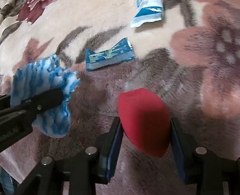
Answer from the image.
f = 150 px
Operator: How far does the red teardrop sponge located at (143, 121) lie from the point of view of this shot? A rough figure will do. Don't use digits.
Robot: Four inches.
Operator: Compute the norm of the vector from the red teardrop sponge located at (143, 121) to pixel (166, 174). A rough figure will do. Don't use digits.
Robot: Four inches.
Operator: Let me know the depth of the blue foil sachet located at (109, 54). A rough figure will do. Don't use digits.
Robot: Eight inches.
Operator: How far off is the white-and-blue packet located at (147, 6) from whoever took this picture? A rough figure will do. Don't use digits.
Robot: Eight inches.
